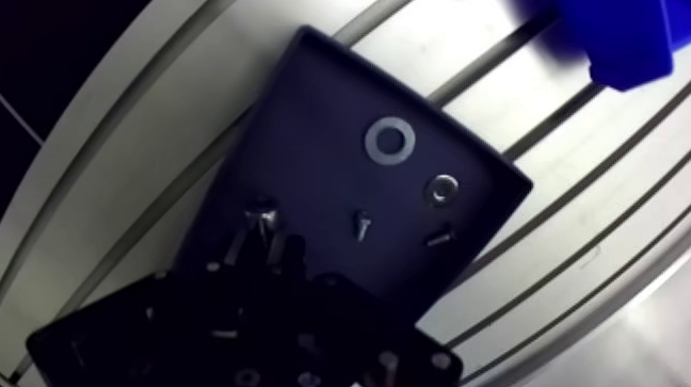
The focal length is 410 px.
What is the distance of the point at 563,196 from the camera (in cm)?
22.5

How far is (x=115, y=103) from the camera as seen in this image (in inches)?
7.04

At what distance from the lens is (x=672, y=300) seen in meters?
0.269

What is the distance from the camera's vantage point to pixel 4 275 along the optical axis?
0.713ft

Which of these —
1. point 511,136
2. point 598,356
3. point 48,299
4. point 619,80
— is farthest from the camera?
point 598,356

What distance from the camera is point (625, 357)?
0.294 metres

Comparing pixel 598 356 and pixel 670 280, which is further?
pixel 598 356

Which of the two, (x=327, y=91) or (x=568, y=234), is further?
(x=568, y=234)

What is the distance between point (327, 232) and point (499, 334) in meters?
0.156

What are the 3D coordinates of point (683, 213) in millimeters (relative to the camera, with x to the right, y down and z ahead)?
(270, 14, 244)

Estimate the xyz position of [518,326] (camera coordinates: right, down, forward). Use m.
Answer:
(0.126, 0.096, 0.265)

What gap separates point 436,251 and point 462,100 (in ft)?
0.267

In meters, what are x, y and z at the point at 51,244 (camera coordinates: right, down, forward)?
(-0.182, 0.031, 0.204)

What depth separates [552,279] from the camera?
249 millimetres

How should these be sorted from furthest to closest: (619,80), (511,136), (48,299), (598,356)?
(598,356) → (48,299) → (511,136) → (619,80)

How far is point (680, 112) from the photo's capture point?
7.89 inches

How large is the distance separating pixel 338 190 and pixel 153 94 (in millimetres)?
101

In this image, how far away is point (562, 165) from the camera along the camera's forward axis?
21.0 cm

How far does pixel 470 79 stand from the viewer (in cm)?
18.8

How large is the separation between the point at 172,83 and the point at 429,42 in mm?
120

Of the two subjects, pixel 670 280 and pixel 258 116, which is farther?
pixel 670 280

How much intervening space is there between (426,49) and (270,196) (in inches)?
3.99

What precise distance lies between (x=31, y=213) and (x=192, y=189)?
0.113 meters
